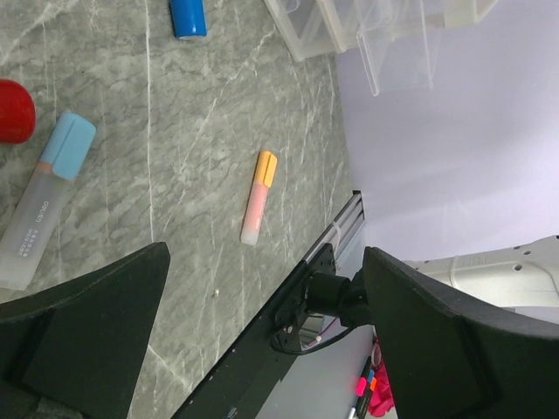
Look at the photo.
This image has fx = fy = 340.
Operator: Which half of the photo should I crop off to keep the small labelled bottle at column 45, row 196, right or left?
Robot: right
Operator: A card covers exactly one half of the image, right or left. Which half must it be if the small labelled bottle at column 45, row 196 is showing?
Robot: right
